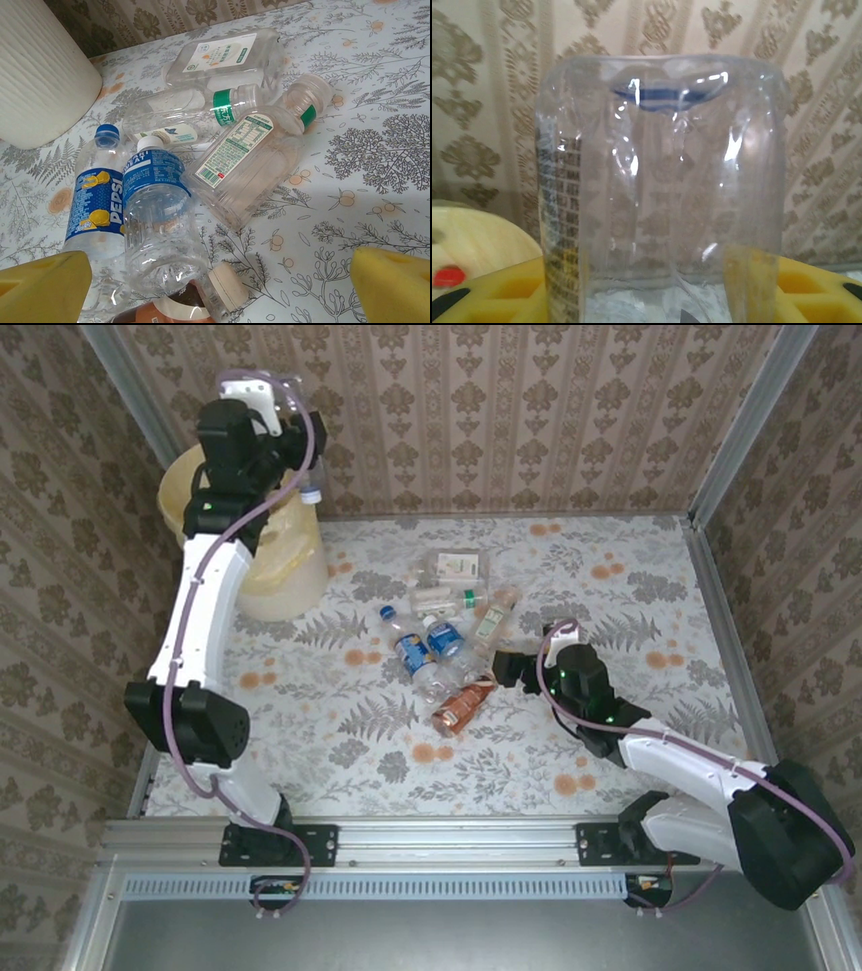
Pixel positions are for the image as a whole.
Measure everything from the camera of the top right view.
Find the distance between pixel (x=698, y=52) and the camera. 31.1cm.
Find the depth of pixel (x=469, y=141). 32.5cm.
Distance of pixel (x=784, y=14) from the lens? 30.3cm.
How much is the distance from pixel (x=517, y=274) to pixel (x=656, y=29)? 28.3cm.
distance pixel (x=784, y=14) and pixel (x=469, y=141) 41.0cm.
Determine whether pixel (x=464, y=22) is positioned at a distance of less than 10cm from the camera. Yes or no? No.
